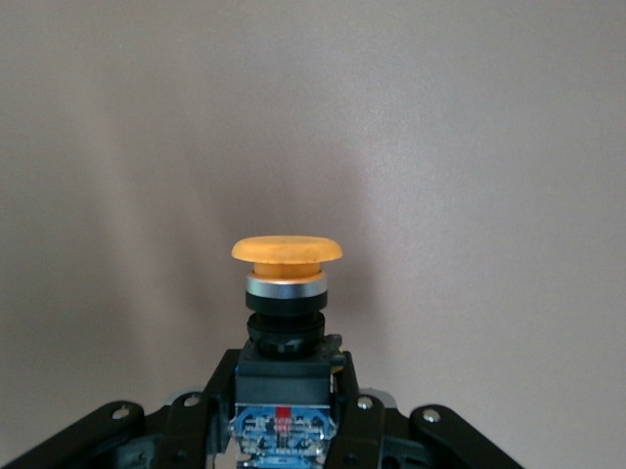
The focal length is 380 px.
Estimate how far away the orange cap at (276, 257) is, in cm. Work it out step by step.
True size ~ 3.6 cm
Edge pixels: (237, 257), (337, 257)
Size in pixels = 337 - 237 = 100 px
Depth = focal length * true size / size in pixels = 380 * 3.6 / 100 = 13.7 cm
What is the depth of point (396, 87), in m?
0.200
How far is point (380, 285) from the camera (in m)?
0.215
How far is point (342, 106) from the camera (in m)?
0.203
